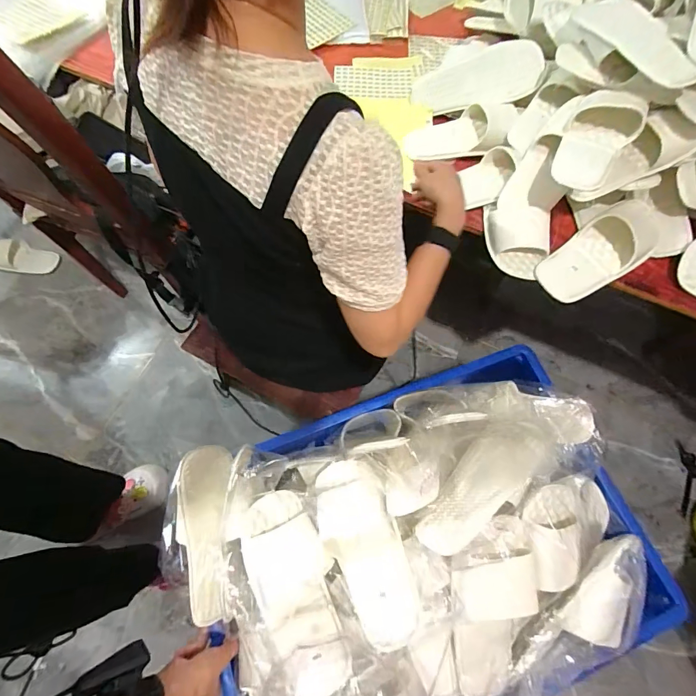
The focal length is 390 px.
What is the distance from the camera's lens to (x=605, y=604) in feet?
1.641

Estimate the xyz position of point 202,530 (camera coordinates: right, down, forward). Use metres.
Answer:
(-0.207, 0.259, 0.557)

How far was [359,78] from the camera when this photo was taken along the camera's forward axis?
873 millimetres

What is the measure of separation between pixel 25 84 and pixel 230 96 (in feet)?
0.932

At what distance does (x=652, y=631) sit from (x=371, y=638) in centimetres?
43.6

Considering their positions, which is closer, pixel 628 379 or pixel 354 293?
pixel 354 293

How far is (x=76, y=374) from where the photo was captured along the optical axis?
45.53 inches

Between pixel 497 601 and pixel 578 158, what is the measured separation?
0.620m

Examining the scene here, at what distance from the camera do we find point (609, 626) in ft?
1.623

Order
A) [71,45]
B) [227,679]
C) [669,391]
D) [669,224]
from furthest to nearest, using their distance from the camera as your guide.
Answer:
[669,391] → [71,45] → [669,224] → [227,679]

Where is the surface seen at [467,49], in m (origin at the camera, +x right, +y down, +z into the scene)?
(0.245, -0.610, 0.802)

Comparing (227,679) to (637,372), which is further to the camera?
(637,372)

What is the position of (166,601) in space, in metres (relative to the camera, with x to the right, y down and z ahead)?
(-0.438, 0.612, 0.949)

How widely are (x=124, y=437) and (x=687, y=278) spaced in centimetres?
129.8

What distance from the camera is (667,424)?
1.110 m

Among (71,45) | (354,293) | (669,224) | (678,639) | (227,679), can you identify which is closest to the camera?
(354,293)

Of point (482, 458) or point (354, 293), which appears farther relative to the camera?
point (482, 458)

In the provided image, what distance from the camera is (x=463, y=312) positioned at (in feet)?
4.313

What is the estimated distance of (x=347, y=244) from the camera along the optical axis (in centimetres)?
40.6

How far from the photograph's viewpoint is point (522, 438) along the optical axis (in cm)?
56.5

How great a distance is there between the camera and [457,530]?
472mm

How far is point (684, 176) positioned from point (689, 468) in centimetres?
85.0

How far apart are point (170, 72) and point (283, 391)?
0.608 meters
